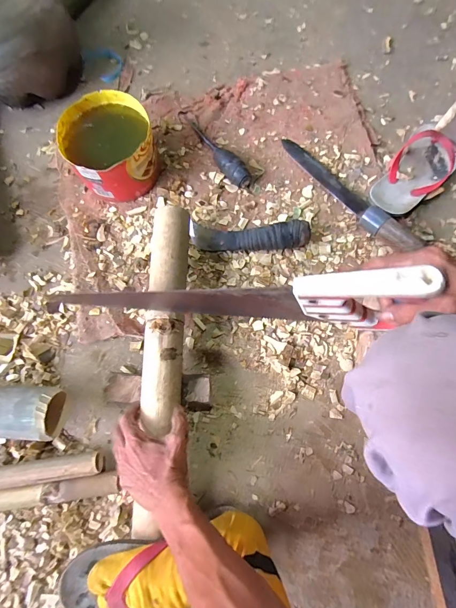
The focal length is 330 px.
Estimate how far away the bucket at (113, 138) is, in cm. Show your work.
Edges: (108, 89), (108, 201)
Real span ≈ 20.1 cm
Span in pixels = 201 − 89 = 112 px
Distance from the camera = focal length × real span ÷ span in pixels = 330 × 20.1 ÷ 112 = 59.2 cm
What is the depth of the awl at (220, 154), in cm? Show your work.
Edges: (189, 121), (249, 186)
Real span ≈ 16.7 cm
Span in pixels = √((249 − 189)² + (186 − 121)²) = 88 px
Distance from the camera = focal length × real span ÷ span in pixels = 330 × 16.7 ÷ 88 = 62.6 cm
